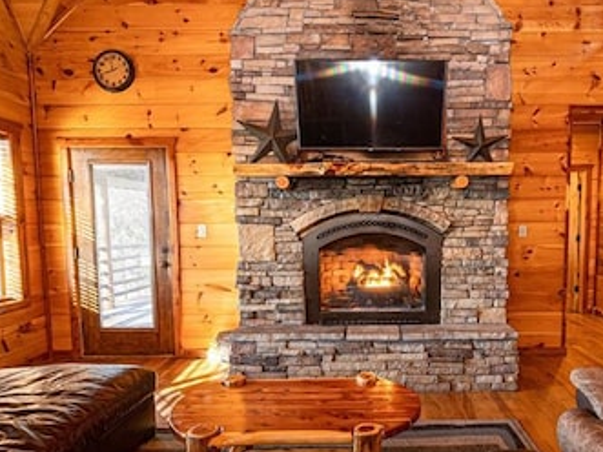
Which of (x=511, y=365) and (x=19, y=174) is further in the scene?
(x=19, y=174)

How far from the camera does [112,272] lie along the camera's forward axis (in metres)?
4.75

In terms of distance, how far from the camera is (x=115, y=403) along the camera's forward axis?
8.25ft

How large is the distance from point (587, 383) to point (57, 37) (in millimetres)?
4998

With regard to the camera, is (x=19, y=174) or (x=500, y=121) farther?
(x=19, y=174)

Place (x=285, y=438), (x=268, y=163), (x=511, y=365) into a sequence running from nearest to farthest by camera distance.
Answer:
(x=285, y=438), (x=511, y=365), (x=268, y=163)

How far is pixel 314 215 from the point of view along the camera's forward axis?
4.02m

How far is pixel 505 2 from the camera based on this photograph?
4.02 meters

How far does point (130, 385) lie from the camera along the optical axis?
2.70 m

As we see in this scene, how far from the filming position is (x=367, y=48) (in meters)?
4.08

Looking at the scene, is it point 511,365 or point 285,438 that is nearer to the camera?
point 285,438

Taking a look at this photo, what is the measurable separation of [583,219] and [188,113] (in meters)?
5.37

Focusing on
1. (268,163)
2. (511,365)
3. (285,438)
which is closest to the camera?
(285,438)

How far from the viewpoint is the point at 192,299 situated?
182 inches

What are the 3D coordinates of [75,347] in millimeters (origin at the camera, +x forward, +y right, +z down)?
(4783, -2063, 1166)

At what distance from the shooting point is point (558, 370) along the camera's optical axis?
368 centimetres

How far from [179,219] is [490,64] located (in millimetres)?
3079

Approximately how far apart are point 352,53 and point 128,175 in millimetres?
2313

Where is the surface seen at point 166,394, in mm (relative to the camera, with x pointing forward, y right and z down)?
(3677, -976, 1281)

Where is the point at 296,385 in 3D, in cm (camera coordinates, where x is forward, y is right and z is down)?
(258, -1, 88)

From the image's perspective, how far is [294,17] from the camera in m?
4.20

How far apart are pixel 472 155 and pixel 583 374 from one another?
2185mm

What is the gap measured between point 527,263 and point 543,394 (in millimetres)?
1254
